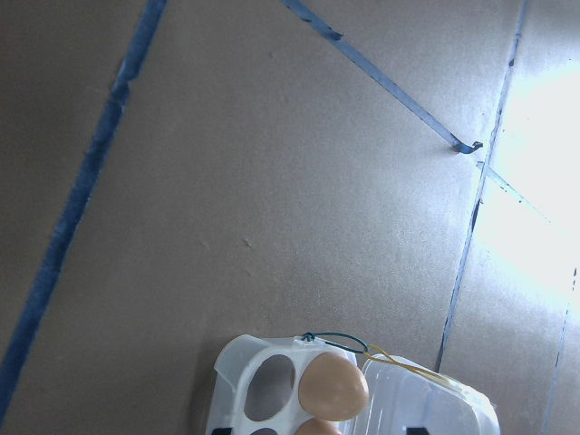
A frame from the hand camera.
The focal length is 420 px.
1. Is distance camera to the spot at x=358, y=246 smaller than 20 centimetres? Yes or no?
No.
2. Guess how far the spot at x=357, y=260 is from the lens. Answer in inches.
14.0 inches.
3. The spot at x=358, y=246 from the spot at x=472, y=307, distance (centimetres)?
22.8 centimetres.
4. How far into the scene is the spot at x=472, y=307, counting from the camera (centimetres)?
49.6 centimetres.
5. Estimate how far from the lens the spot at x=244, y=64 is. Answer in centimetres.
26.6 centimetres.
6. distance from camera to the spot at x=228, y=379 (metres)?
0.257 metres.
